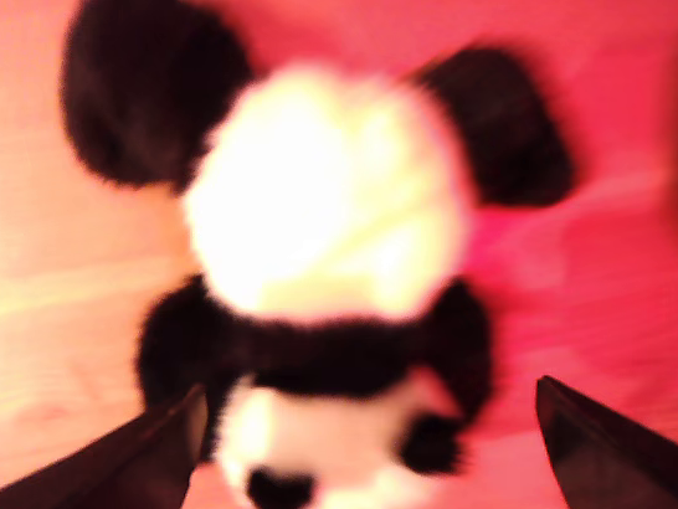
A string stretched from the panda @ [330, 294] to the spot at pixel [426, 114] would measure 5.7 centimeters.
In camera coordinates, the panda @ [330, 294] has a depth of 15.1 centimeters.
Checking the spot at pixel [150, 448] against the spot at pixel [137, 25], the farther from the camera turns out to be the spot at pixel [137, 25].
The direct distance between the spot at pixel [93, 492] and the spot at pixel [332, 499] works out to 8.9 centimeters.
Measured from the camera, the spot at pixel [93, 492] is 8.8 centimeters away.
